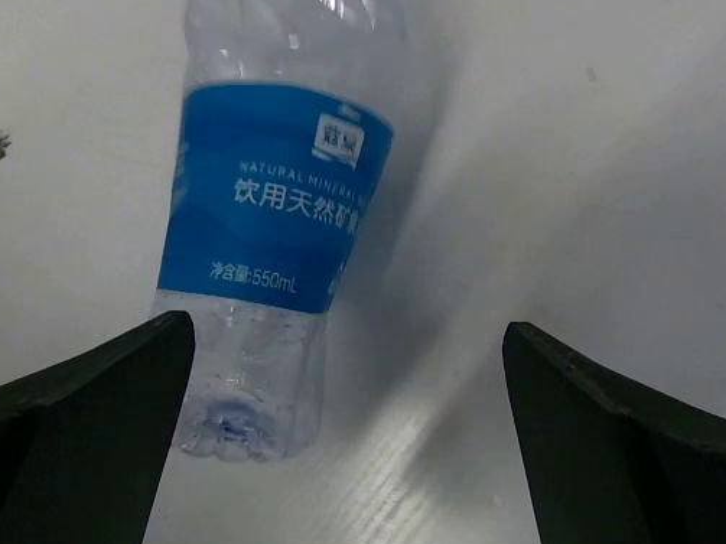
- In this picture, how far from the camera is the spot at <673, 449> (mm)?
- 67 mm.
- From the camera's viewpoint, is the spot at <694, 58> closer in than the spot at <181, 308>?
- No.
- What's the distance to the spot at <647, 104> from the camera position (mm)?
- 194 mm.
- Which one is deeper in the image, the spot at <139, 469> or the spot at <311, 97>?
- The spot at <311, 97>.
